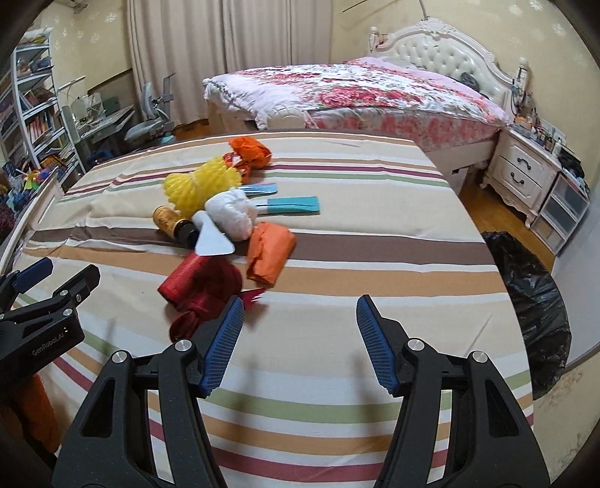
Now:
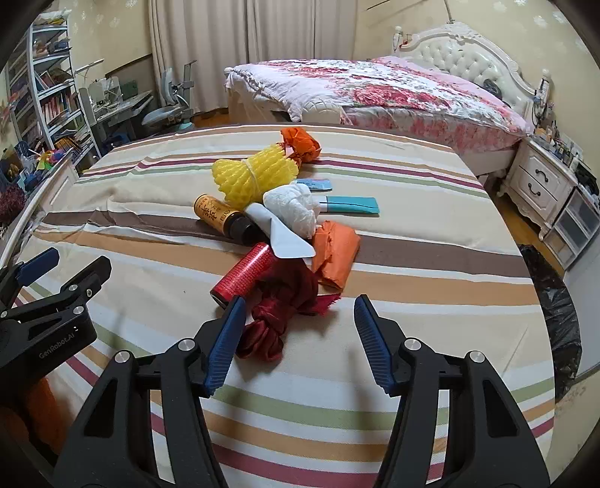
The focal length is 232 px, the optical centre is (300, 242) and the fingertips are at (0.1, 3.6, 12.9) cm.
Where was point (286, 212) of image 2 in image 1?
[221, 216]
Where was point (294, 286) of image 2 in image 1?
[218, 282]
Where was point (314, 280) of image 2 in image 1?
[238, 276]
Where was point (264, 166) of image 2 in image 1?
[206, 177]
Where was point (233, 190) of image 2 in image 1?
[181, 200]
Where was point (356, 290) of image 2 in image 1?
[288, 285]
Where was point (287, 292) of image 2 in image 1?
[215, 287]
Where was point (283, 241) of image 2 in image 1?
[207, 242]
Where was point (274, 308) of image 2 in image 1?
[205, 301]
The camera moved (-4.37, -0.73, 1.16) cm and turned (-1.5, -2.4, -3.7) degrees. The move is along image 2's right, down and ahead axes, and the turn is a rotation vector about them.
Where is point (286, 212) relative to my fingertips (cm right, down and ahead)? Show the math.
In image 1: (221, 216)
Lens distortion: small
Corrected for the turn = (221, 216) rotated by (1.5, 2.4, 3.7) degrees = (233, 206)
Disparity in x = 233 - 286 = -53 px
Pixels from centre = 233 - 300 = -67 px
Depth = (focal length * move right - pixels from centre * move ahead) / disparity = (232 * (-4.37) - (-67) * 1.16) / (-53) = (-1013.84 - (-77.72)) / (-53) = -936.12 / (-53) = 17.7 cm
Right of the camera = (x - centre x) * depth / focal length = (286 - 300) * 17.7 / 232 = -1.1 cm
Down from the camera = (y - centre y) * depth / focal length = (212 - 242) * 17.7 / 232 = -2.3 cm
From the fingertips = (right, down, depth) - fingertips = (-1.1, -2.3, 17.7) - (0.1, 3.6, 12.9) = (-1.2, -5.9, 4.8) cm
Between the fingers? no
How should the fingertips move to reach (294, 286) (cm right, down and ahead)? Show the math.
In image 1: (218, 282)
Lens distortion: small
Corrected for the turn = (218, 282) rotated by (1.5, 2.4, 3.7) degrees = (227, 270)
Disparity in x = 227 - 294 = -67 px
Pixels from centre = 227 - 300 = -73 px
Depth = (focal length * move right - pixels from centre * move ahead) / disparity = (232 * (-4.37) - (-73) * 1.16) / (-67) = (-1013.84 - (-84.68)) / (-67) = -929.16 / (-67) = 13.9 cm
Right of the camera = (x - centre x) * depth / focal length = (294 - 300) * 13.9 / 232 = -0.4 cm
Down from the camera = (y - centre y) * depth / focal length = (286 - 242) * 13.9 / 232 = 2.6 cm
From the fingertips = (right, down, depth) - fingertips = (-0.4, 2.6, 13.9) - (0.1, 3.6, 12.9) = (-0.5, -1.0, 1.0) cm
Between the fingers? maybe
